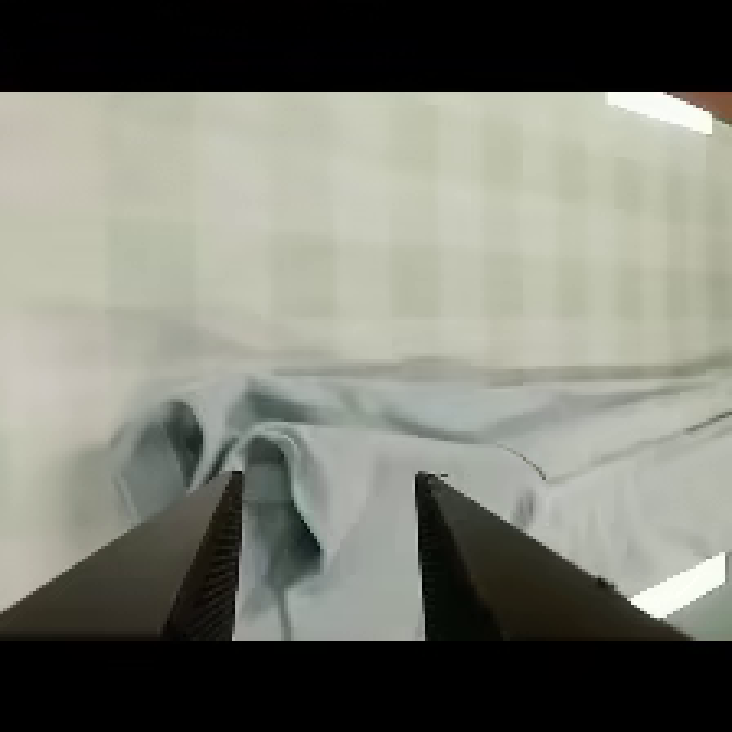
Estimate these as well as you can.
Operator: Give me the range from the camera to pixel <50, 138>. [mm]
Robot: ~279 millimetres
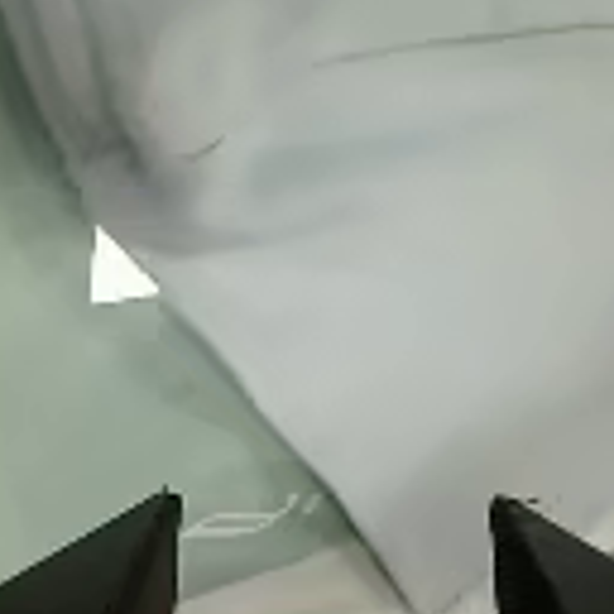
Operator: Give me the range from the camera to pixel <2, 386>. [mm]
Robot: ~191 millimetres
